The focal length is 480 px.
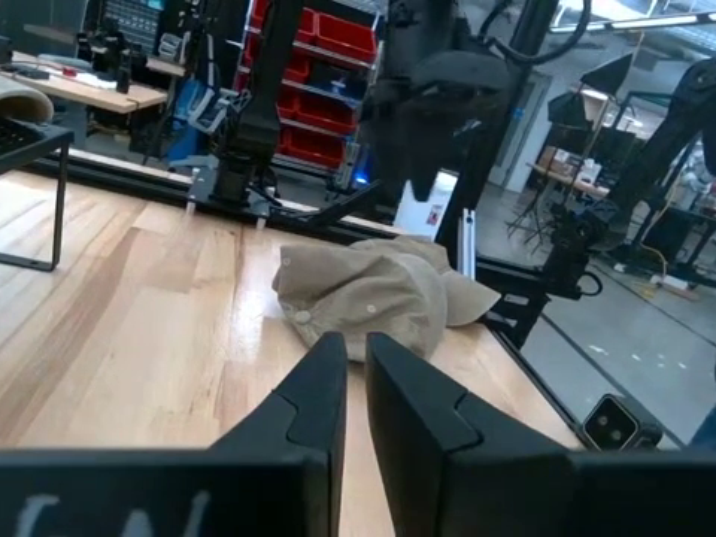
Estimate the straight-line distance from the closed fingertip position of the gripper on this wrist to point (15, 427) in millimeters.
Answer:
272

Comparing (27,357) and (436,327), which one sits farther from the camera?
(436,327)

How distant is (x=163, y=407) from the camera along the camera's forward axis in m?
0.327

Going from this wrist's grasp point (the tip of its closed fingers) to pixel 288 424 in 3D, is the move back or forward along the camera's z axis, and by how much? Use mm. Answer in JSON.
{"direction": "back", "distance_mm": 46}

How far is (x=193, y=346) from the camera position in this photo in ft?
1.323

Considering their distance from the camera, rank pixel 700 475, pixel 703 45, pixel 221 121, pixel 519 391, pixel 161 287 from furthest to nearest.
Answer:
pixel 703 45, pixel 221 121, pixel 519 391, pixel 161 287, pixel 700 475

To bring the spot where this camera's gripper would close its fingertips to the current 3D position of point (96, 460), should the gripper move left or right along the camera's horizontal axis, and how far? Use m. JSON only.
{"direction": "left", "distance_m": 0.019}

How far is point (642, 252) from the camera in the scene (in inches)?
198.96

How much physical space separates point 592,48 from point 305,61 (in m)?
2.717

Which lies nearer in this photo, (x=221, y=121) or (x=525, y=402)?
(x=525, y=402)

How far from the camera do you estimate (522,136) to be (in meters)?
4.885

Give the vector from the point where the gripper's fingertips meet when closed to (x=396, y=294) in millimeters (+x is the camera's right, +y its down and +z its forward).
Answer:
(38, 7, 394)

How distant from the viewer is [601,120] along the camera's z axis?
4640 millimetres

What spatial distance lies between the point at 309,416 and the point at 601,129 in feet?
17.262

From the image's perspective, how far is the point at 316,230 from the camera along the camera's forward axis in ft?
2.554

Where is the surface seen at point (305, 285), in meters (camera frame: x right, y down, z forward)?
(-0.055, 0.018, 0.488)

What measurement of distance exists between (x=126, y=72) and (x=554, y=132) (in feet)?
12.911

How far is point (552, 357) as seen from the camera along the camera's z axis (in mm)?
2992

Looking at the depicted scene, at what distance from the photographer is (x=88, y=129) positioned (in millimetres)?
2182

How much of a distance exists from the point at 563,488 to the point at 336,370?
0.050m

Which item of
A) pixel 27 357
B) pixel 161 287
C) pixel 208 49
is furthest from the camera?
pixel 208 49

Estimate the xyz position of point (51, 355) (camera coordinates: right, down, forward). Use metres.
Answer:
(-0.227, 0.065, 0.335)

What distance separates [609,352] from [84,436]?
362.8cm

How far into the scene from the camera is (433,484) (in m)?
0.065

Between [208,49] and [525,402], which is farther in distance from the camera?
[208,49]

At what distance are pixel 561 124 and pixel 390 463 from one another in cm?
522.9

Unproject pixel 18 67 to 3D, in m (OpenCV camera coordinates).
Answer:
(-1.329, -0.787, 1.767)
